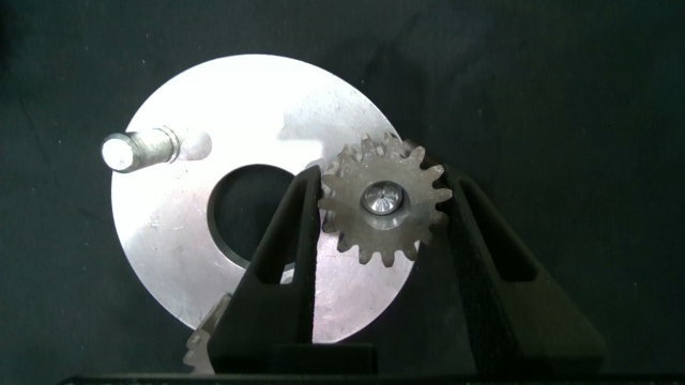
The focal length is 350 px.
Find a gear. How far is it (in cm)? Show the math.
Position in the image: (381, 196)
Endpoints: (344, 250), (421, 147)
Size in pixels = sqrt((421 - 344)**2 + (250 - 147)**2) = 129 px
Actual size ~ 4.0 cm
Distance from the camera = focal length * actual size / size in pixels = 350 * 4.0 / 129 = 10.9 cm
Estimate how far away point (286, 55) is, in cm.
14.1
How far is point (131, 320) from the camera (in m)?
0.178
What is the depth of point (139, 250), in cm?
15.9
